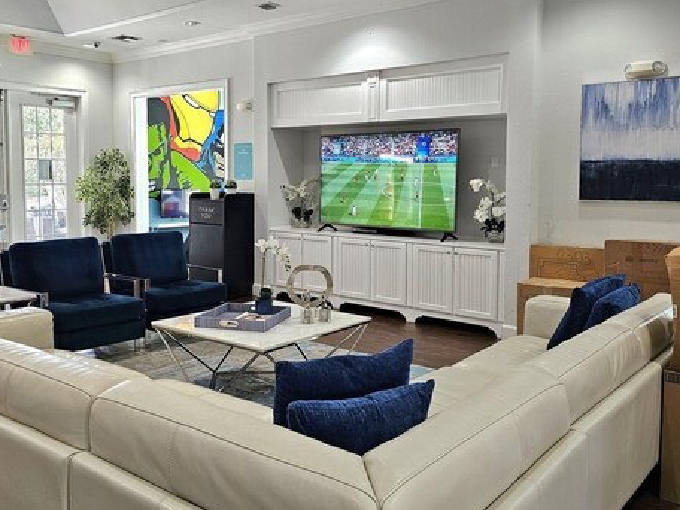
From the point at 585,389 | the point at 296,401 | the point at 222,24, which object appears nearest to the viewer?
the point at 296,401

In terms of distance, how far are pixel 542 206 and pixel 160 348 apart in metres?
3.32

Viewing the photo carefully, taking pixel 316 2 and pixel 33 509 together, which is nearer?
pixel 33 509

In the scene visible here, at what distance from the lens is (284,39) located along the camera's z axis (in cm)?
680

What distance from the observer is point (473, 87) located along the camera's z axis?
18.2 feet

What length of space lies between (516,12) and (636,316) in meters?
3.22

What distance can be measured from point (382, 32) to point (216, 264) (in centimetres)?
310

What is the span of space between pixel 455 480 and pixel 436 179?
4.79m

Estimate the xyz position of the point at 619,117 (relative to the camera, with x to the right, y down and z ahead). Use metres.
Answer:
(2.15, -1.06, 4.88)

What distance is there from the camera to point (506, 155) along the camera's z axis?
5.53 metres

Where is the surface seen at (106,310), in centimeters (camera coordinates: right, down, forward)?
(-167, 40, 463)

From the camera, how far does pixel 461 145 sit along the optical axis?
20.1 feet

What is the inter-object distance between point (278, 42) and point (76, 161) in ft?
11.2

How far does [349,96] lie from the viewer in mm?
6440

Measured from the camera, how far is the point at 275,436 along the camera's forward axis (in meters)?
1.50

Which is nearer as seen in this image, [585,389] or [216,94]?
[585,389]

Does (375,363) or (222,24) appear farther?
(222,24)

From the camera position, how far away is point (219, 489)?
1.48 metres

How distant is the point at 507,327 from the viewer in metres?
5.43

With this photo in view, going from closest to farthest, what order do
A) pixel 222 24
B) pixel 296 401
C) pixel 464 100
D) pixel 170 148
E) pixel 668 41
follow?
pixel 296 401 → pixel 668 41 → pixel 464 100 → pixel 222 24 → pixel 170 148

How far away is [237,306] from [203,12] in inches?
141

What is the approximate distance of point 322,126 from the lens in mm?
6761

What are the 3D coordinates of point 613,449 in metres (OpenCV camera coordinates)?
(0.95, 0.68, 2.28)
